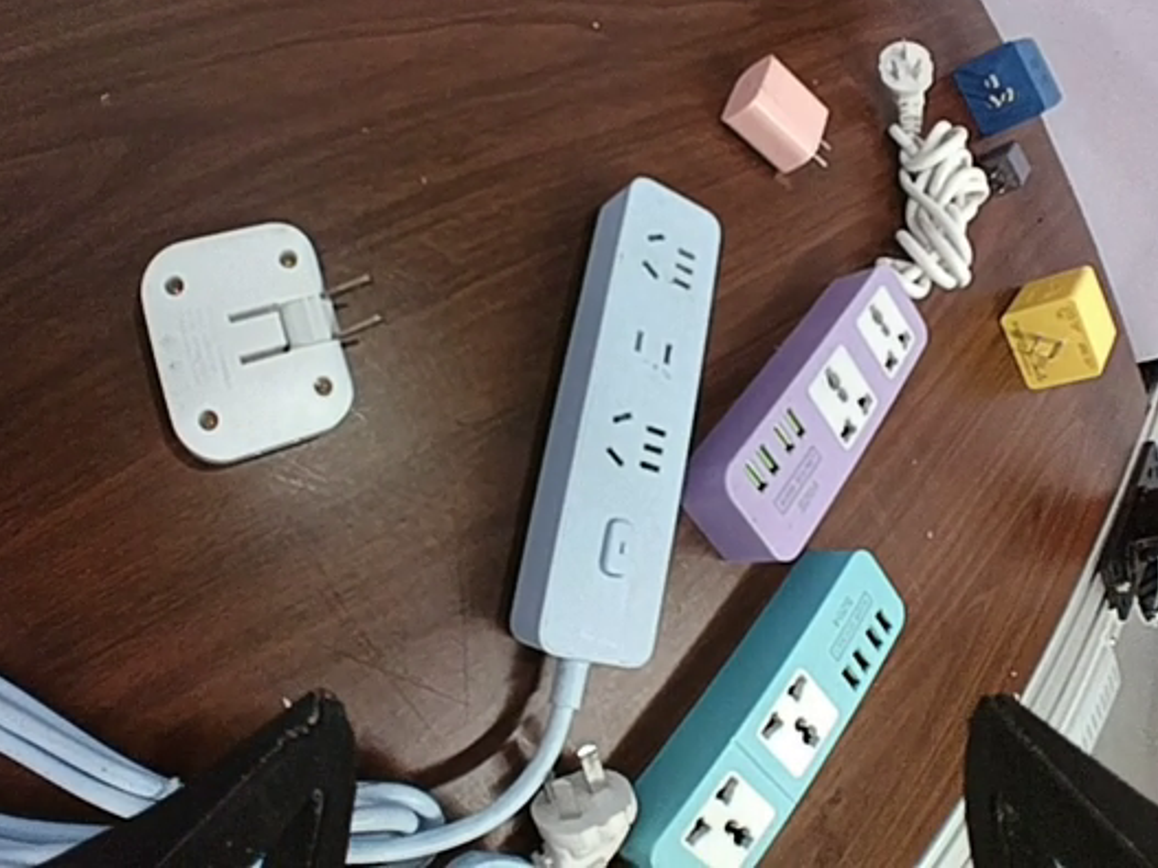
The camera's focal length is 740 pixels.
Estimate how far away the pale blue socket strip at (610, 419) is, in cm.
25.6
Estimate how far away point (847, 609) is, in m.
0.29
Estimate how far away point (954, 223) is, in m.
0.39
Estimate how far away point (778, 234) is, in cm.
35.4
